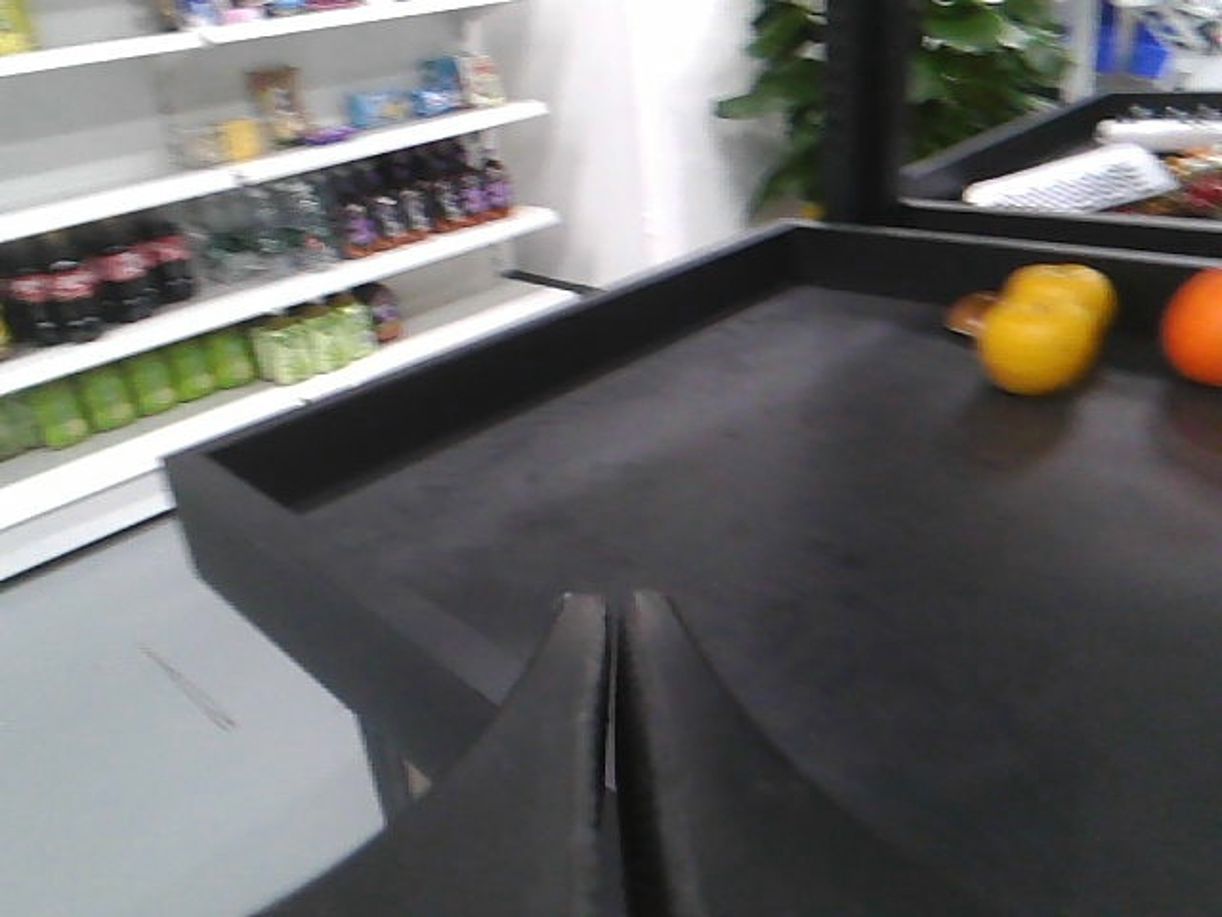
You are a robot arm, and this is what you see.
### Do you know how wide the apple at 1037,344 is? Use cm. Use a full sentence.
The span of the apple at 1037,344 from edge to edge is 9.4 cm.

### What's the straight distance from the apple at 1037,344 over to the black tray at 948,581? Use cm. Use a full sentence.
The Euclidean distance from the apple at 1037,344 to the black tray at 948,581 measures 27.0 cm.

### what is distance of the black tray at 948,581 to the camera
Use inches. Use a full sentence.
The distance between the lens and the black tray at 948,581 is 22.0 in.

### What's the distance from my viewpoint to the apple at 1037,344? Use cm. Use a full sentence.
Measured from the camera, the apple at 1037,344 is 73.5 cm away.

